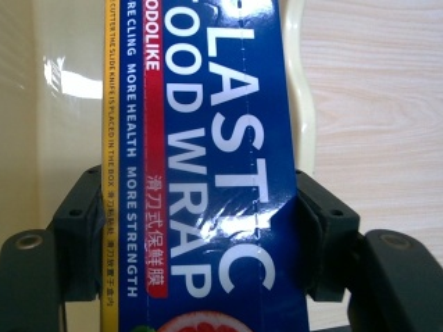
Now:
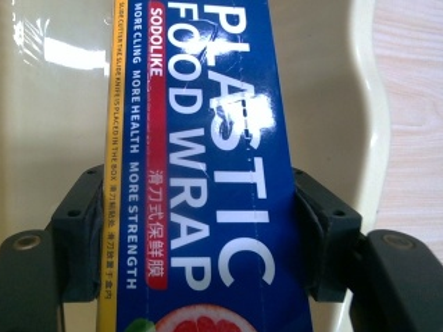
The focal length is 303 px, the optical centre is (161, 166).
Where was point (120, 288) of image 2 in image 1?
moved
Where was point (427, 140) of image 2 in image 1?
[398, 138]
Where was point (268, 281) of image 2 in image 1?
moved
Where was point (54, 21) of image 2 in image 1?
[73, 59]
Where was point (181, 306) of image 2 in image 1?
moved
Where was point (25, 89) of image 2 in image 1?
[52, 113]
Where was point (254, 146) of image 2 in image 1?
moved
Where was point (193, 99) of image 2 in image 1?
moved
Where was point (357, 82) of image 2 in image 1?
[290, 89]
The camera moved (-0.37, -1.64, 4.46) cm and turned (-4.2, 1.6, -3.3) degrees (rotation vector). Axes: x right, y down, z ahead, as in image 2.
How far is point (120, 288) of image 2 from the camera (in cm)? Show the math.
Match in image 1: it moved, so can't triangulate
Estimated depth ≈ 7.7 cm
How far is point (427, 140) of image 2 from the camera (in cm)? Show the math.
Match in image 1: (398, 138)
Lens distortion: small
Corrected for the turn = (398, 138) rotated by (4.2, -1.6, 3.3) degrees = (388, 130)
Shift in x = 388 − 427 = -39 px
Pixels from centre = 388 − 161 = 227 px
Depth = (focal length × move right − pixels from centre × move ahead) / shift = (303 × (-0.37) − 227 × 4.46) / (-39) = (-112.11 − 1012.42) / (-39) = -1124.53 / (-39) = 28.8 cm
